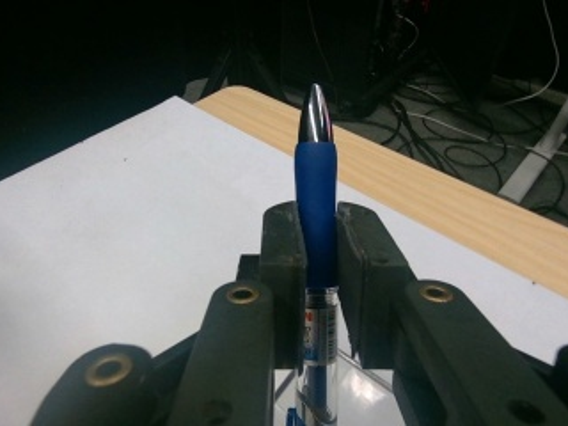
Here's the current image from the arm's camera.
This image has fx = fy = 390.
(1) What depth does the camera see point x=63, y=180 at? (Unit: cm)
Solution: Maybe 35.3 centimetres.
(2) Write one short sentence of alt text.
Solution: A dark robot gripper holds a blue pen upright over a white-covered wooden table.
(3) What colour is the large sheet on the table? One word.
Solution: White
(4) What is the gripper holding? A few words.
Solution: A blue pen
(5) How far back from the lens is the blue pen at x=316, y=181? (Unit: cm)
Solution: The camera is 9.6 centimetres from the blue pen at x=316, y=181.
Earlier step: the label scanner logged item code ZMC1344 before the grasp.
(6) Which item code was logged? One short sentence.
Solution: The logged item code was ZMC1344.
